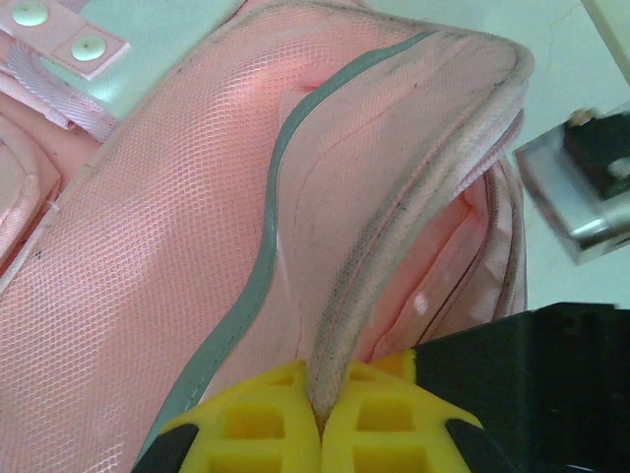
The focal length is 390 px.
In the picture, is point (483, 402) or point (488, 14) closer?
point (483, 402)

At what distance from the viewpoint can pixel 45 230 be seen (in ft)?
0.49

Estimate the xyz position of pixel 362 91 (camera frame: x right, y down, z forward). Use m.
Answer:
(0.015, -0.045, 0.119)

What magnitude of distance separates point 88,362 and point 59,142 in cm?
10.7

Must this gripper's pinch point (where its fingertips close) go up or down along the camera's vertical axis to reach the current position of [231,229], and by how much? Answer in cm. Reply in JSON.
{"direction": "up", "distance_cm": 3.8}

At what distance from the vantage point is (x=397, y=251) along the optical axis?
0.07m

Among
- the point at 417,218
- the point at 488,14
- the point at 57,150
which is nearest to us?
the point at 417,218

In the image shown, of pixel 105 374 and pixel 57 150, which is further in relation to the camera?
pixel 57 150

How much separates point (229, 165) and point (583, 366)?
0.434 feet

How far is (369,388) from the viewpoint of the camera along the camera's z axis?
0.07 meters

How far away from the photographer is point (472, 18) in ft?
1.23

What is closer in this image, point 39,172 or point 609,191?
point 609,191

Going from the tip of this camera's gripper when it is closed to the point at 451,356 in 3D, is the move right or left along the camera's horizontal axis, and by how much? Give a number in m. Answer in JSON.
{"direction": "right", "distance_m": 0.038}

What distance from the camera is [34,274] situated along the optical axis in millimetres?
144

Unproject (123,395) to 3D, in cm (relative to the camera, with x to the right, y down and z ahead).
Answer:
(-7.0, 5.8, 14.0)

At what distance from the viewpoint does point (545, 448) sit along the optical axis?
0.314ft

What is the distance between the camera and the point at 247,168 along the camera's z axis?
157mm

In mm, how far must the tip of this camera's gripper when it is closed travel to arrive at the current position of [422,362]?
39

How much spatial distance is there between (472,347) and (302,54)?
0.13 m

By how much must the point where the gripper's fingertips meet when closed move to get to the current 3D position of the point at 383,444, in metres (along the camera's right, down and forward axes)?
(0.009, -0.003, -0.035)

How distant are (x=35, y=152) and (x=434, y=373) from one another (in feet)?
0.62

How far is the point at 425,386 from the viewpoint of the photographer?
0.375 ft

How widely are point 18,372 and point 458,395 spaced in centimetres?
15.0

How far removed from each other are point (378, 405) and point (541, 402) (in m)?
0.06

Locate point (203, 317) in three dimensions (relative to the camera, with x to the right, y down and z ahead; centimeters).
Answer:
(-4.3, 3.1, 14.8)

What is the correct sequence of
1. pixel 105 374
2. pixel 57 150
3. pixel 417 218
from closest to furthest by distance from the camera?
1. pixel 417 218
2. pixel 105 374
3. pixel 57 150

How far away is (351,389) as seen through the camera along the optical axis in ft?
0.24
